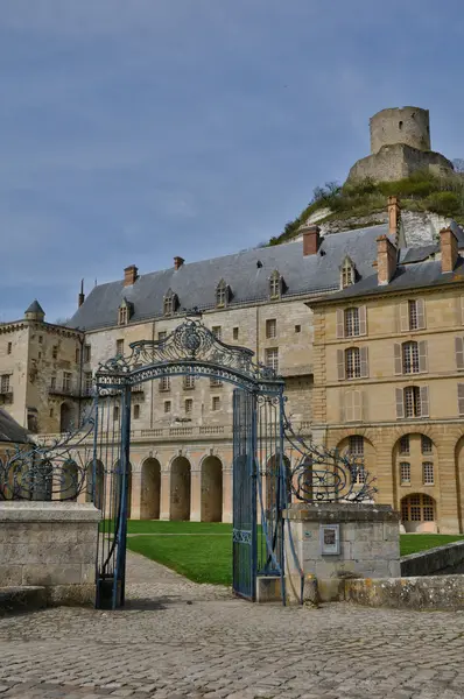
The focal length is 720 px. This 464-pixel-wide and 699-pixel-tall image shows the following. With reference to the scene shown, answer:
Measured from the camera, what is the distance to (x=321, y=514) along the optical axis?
9.88m

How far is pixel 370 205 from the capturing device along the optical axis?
6781 cm

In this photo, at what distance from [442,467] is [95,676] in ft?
91.7

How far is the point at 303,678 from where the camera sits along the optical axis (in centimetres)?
523

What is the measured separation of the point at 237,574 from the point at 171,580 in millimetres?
2567

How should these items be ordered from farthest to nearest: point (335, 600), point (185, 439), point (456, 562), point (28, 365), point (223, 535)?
1. point (28, 365)
2. point (185, 439)
3. point (223, 535)
4. point (456, 562)
5. point (335, 600)

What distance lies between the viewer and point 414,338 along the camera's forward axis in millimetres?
32969

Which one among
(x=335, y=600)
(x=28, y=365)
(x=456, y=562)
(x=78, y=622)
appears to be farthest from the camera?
(x=28, y=365)

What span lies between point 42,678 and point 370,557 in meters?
5.81

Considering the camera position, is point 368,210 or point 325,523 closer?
point 325,523

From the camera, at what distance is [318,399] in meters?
34.4

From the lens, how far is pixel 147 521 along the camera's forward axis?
3794cm

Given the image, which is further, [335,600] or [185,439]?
[185,439]

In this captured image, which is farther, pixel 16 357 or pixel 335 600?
pixel 16 357

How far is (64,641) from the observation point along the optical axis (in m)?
6.82

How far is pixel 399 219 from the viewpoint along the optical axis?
1751 inches

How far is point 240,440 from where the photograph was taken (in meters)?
11.2

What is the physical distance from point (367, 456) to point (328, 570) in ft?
78.7

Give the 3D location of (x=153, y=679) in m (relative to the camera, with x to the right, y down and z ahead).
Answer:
(-0.57, 2.38, 5.21)

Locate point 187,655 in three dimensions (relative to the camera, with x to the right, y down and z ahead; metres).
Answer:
(-0.38, 2.59, 6.12)

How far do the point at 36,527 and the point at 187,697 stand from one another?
4730mm

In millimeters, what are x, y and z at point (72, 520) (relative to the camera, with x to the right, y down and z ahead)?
(-1989, 2135, 9047)

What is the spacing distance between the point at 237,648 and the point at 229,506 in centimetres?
3243
